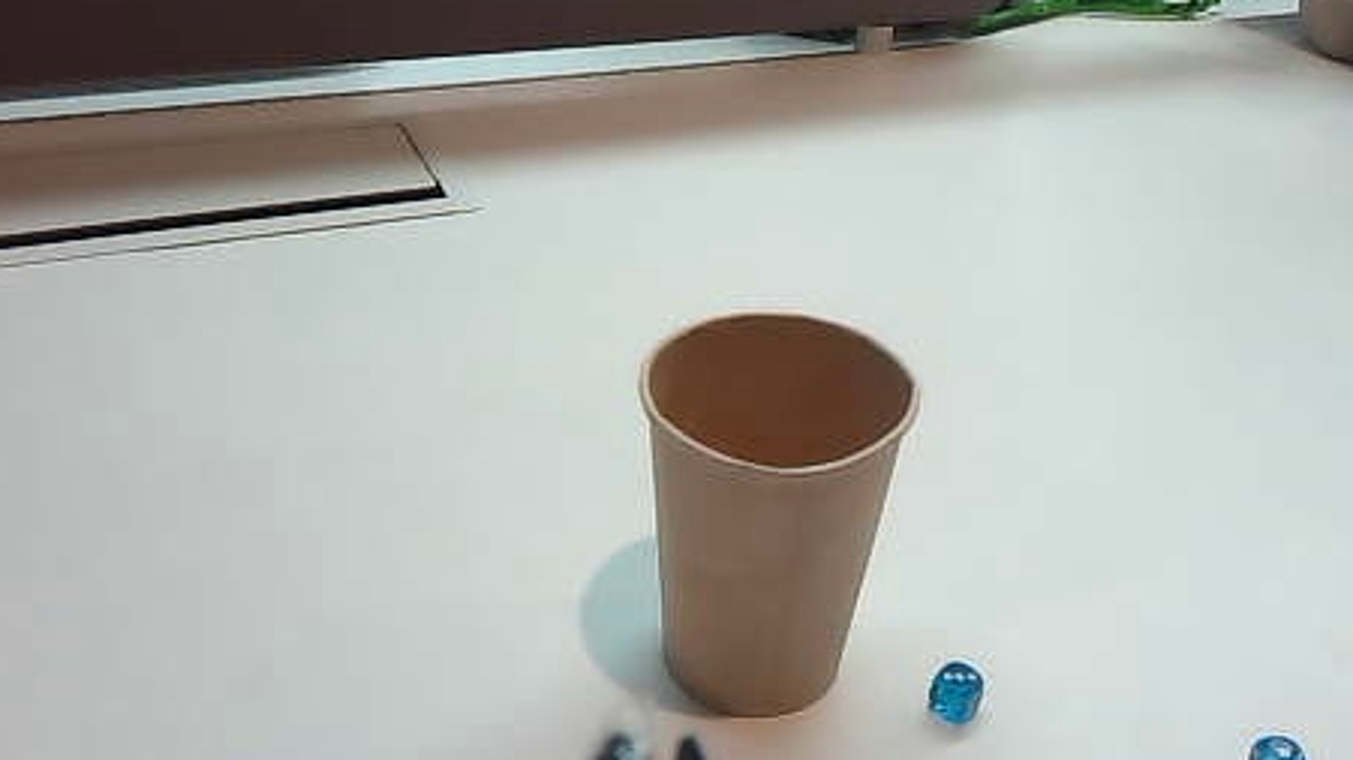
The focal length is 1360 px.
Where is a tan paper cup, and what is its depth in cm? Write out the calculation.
Pixel: (777, 410)
Edges: (778, 316), (778, 713)
Span in pixels = 713 - 316 = 397 px
True span: about 11.0 cm
Distance = focal length * true span / span in pixels = 1360 * 11.0 / 397 = 37.7 cm
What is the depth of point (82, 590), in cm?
40.2
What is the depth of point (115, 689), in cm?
37.0
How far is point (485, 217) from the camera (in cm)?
63.8
